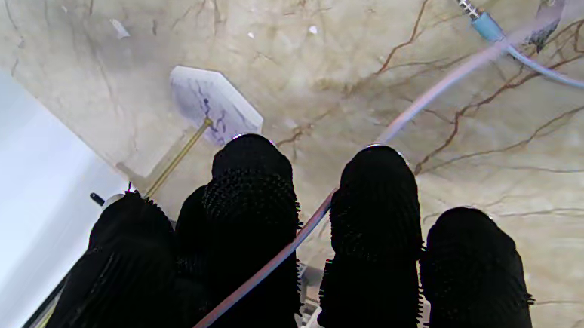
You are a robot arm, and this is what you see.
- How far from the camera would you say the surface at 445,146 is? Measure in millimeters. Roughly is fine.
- Approximately 261 millimeters
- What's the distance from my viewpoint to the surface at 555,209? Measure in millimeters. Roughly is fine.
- Approximately 254 millimeters
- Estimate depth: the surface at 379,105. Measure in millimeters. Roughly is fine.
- Approximately 264 millimeters
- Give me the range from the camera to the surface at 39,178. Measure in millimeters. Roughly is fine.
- Approximately 1360 millimeters
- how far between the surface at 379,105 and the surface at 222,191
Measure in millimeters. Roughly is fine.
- Approximately 185 millimeters
